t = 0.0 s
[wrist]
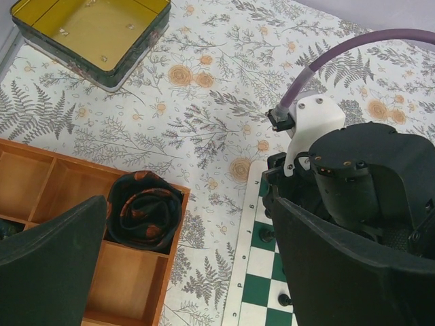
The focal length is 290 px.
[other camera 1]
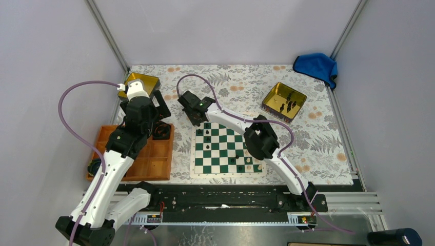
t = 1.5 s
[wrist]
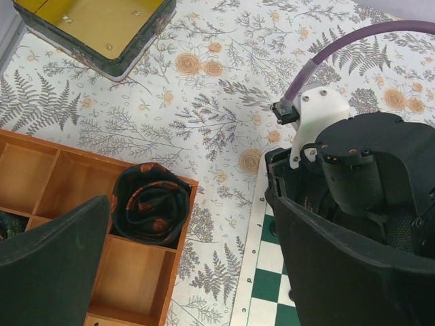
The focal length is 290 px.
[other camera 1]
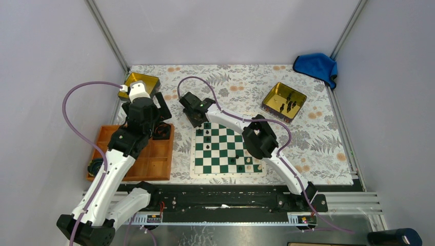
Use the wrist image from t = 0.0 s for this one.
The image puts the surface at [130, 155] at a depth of 16.3 inches.
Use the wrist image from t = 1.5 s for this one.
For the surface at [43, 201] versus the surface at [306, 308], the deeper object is the surface at [43, 201].
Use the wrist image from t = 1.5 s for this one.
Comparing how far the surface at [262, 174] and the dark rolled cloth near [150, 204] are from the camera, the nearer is the dark rolled cloth near [150, 204].
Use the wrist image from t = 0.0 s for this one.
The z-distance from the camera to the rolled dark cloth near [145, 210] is 13.7 inches.
